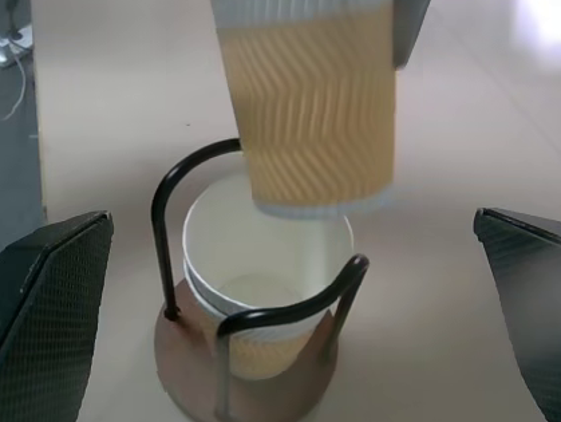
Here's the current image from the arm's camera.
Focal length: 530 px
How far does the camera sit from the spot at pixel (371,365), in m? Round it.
around 0.30 meters
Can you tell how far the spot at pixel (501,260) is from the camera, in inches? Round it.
around 4 inches
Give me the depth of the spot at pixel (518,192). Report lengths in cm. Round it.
around 39 centimeters
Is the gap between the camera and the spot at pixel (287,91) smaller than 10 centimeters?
no
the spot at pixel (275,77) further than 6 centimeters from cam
yes
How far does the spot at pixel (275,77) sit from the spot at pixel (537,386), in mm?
around 104 millimeters
